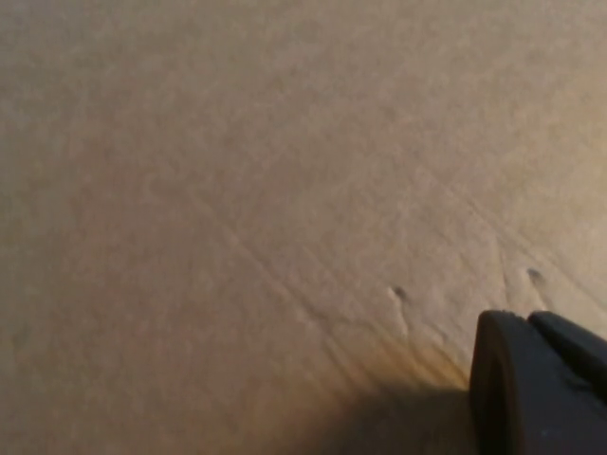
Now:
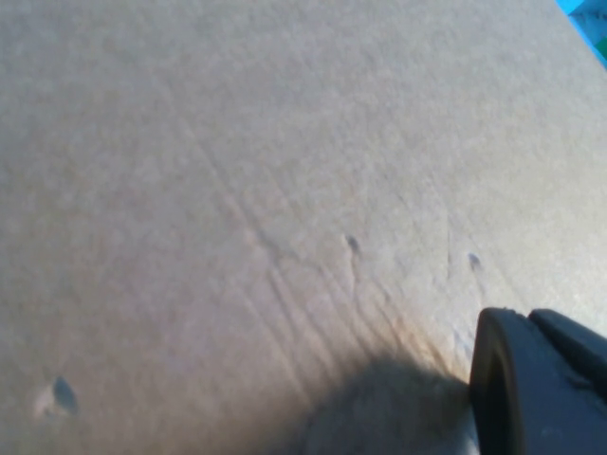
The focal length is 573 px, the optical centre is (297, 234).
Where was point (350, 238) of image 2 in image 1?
[396, 288]
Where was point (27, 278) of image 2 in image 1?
[124, 399]
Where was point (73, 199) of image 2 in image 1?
[149, 325]
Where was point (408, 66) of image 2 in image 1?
[429, 104]
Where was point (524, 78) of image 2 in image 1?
[560, 69]
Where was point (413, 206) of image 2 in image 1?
[457, 239]
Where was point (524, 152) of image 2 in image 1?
[574, 146]
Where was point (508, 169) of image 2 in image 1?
[558, 169]
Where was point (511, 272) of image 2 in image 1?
[578, 275]
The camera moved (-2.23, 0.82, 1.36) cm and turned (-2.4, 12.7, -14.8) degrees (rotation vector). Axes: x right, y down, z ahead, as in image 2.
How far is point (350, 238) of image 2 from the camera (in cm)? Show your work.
Same point in image 1: (396, 288)
Lens distortion: small
With the camera's turn undone = (396, 288) rotated by (2.4, -12.7, 14.8) degrees = (256, 270)
Disparity in x = 256 - 350 = -94 px
Pixels from centre = 256 - 297 = -41 px
Depth = (focal length × move right - pixels from centre × move ahead) / disparity = (573 × (-2.23) - (-41) × 1.36) / (-94) = (-1277.79 - (-55.76)) / (-94) = -1222.03 / (-94) = 13.0 cm
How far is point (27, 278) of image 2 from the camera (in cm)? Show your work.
Same point in image 1: (124, 399)
Lens distortion: small
With the camera's turn undone = (124, 399) rotated by (2.4, -12.7, 14.8) degrees = (-62, 318)
Disparity in x = -62 - 27 = -89 px
Pixels from centre = -62 - 297 = -359 px
Depth = (focal length × move right - pixels from centre × move ahead) / disparity = (573 × (-2.23) - (-359) × 1.36) / (-89) = (-1277.79 - (-488.24)) / (-89) = -789.55 / (-89) = 8.9 cm
